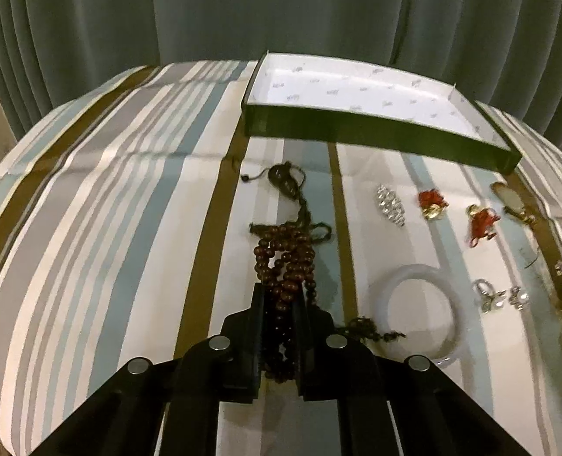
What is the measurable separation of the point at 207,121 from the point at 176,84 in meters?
0.126

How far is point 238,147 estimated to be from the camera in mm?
243

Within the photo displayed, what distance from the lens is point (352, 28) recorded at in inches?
21.02

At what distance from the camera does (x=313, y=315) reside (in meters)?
0.094

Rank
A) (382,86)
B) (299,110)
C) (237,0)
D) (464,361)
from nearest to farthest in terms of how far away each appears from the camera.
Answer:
(464,361) → (299,110) → (382,86) → (237,0)

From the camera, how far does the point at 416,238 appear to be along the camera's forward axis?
19.0cm

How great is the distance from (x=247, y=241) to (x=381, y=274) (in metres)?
0.095

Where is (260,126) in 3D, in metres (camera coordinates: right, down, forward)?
(-0.020, -0.099, 0.250)

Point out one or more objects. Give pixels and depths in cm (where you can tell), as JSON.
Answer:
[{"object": "brown bead necklace", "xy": [284, 251]}, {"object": "dark pendant", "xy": [286, 181], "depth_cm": 21.5}]

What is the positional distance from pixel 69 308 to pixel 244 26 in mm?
714

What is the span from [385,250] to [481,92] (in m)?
0.906

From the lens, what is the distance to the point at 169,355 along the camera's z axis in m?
0.133

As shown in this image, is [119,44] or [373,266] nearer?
[373,266]

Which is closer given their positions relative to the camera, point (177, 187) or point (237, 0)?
point (177, 187)

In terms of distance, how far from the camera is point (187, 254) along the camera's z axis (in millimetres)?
175

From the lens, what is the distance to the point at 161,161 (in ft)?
0.747

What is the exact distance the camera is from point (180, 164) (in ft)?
0.738

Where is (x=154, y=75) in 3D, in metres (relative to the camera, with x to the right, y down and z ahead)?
(-0.215, -0.258, 0.365)
